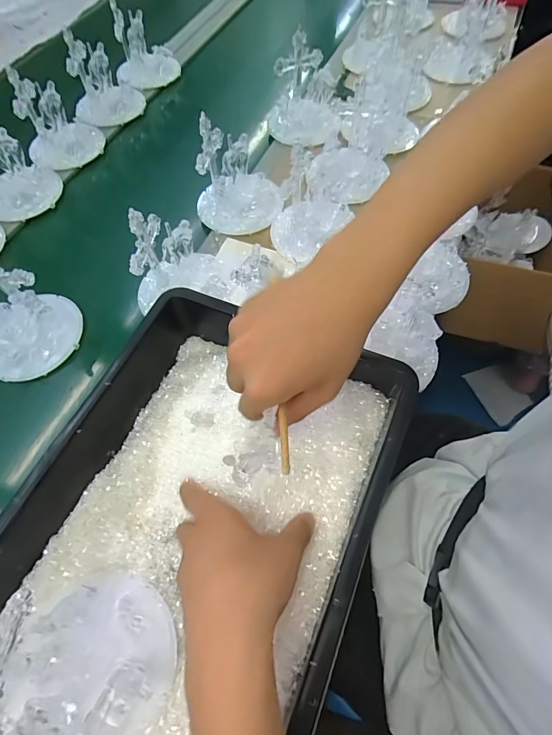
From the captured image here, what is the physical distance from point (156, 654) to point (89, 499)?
0.484 feet

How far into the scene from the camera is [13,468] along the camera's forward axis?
2.711ft

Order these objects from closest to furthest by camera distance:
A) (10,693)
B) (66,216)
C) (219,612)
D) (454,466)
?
1. (219,612)
2. (10,693)
3. (454,466)
4. (66,216)

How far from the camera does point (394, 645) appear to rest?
38.3 cm

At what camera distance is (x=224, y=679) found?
20.3 cm

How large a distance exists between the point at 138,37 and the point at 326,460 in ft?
3.013

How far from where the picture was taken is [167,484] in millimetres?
374

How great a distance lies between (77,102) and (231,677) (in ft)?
2.959

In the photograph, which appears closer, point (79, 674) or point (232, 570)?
point (232, 570)

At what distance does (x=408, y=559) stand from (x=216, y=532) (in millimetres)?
242

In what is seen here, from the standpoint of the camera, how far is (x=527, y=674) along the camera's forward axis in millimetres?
225

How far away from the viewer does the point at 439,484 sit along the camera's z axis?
0.424 m

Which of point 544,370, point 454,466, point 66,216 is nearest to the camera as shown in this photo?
point 454,466

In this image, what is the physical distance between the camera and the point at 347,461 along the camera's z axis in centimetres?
36.3

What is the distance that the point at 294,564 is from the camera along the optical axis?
0.265 meters

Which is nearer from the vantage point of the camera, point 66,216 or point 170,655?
point 170,655

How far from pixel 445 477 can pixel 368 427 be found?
5.11 inches

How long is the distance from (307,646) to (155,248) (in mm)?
441

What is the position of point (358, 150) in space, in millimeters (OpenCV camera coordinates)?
(134, -353, 626)

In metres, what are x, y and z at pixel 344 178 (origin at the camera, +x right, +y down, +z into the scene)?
(0.106, -0.291, 0.593)

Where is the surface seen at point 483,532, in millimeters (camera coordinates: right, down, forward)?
(178, 142, 330)

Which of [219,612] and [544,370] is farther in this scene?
[544,370]

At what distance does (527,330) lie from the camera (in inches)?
37.71
